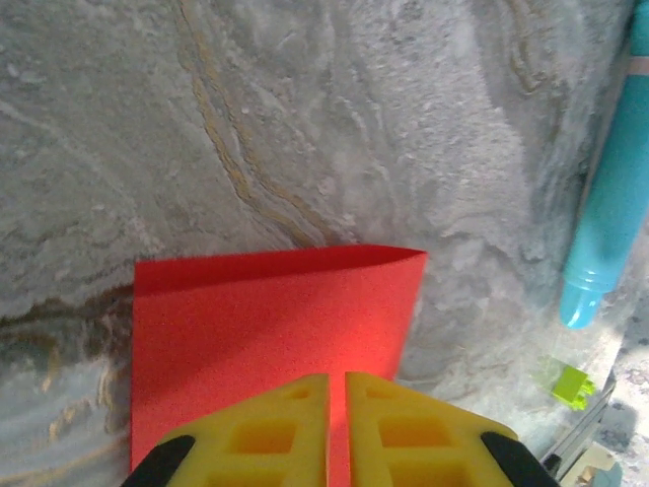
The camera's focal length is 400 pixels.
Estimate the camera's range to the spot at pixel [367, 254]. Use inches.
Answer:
5.4 in
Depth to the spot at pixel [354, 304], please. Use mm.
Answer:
134 mm
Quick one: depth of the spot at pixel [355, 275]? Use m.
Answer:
0.130 m
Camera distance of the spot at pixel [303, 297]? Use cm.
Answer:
12.0 cm
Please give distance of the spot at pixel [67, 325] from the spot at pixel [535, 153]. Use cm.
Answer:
20.6 cm
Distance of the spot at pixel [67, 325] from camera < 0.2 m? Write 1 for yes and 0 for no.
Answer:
1
